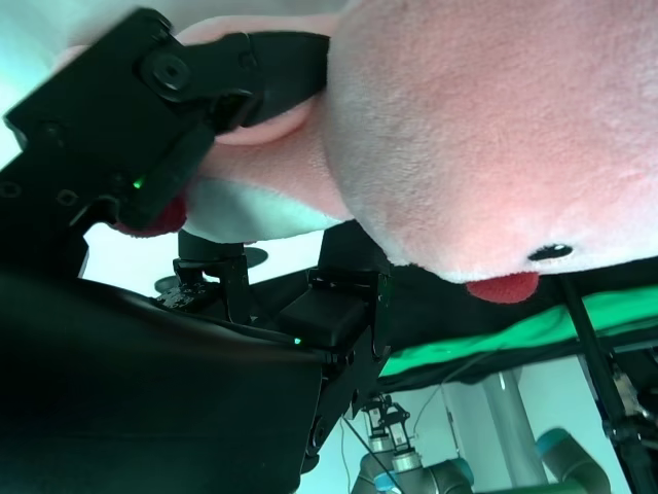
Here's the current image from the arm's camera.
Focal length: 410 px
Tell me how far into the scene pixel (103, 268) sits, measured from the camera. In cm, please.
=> ~35.6 centimeters.
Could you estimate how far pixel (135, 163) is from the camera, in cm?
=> ~6.8 centimeters.
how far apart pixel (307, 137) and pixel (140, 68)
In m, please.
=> ~0.032 meters.
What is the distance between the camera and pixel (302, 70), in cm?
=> ~7.9 centimeters.
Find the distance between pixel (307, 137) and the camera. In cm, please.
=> ~8.2 centimeters.
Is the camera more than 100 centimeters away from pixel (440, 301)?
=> Nope.
